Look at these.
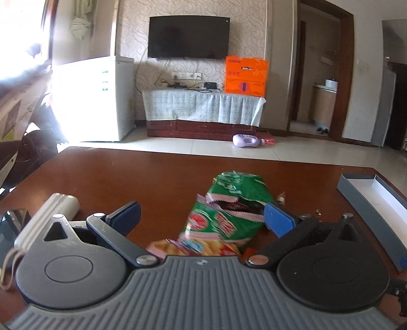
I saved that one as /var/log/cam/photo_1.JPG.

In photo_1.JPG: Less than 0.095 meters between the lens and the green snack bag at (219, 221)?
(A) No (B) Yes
A
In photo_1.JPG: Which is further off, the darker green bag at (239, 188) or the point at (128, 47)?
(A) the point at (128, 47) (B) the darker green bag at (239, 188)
A
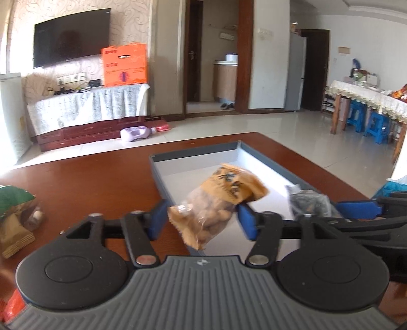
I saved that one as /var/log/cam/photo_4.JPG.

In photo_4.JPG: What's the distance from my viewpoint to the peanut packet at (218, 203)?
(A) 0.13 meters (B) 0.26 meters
A
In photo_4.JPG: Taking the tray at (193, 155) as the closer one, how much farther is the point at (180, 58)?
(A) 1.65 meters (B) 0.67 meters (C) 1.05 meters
A
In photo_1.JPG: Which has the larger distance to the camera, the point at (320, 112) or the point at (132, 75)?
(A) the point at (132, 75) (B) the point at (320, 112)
B
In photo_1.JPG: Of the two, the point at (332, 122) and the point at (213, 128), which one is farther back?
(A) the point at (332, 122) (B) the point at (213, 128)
A
